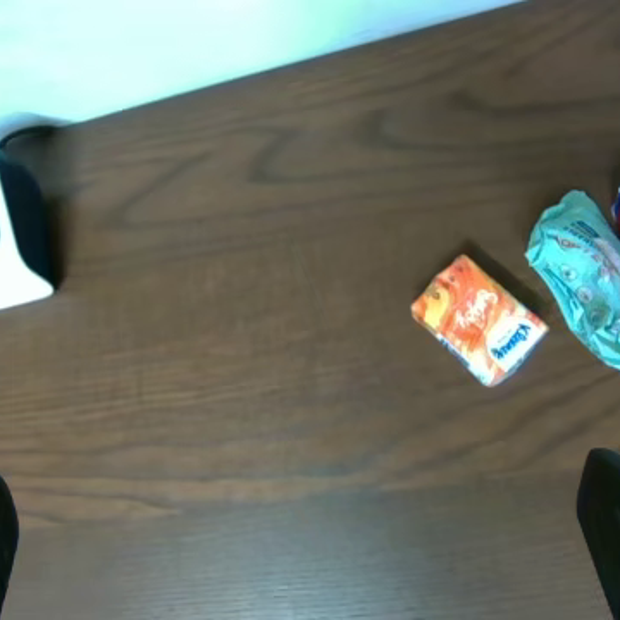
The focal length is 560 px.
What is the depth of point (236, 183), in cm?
46.3
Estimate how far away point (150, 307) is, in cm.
45.7
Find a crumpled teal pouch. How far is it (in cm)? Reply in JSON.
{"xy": [598, 283], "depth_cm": 34.7}
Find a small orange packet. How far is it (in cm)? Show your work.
Location: (479, 319)
Edge pixels: (431, 282), (523, 361)
Size in pixels = sqrt((523 - 431)^2 + (361 - 282)^2) = 121 px
True size: about 7.6 cm
Distance from the camera = focal length * true size / size in pixels = 560 * 7.6 / 121 = 35.2 cm
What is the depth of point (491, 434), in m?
0.37
